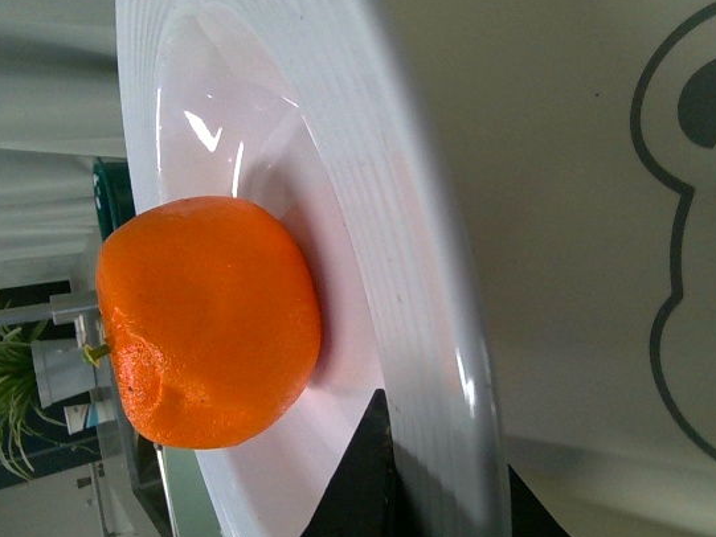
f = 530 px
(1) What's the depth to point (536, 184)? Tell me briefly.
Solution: Measured from the camera, point (536, 184) is 12.8 cm away.
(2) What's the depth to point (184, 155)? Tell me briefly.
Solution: Measured from the camera, point (184, 155) is 19.0 cm away.
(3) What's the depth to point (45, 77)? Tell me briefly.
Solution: Measured from the camera, point (45, 77) is 39.8 cm away.
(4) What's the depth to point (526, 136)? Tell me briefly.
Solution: Measured from the camera, point (526, 136) is 12.9 cm away.
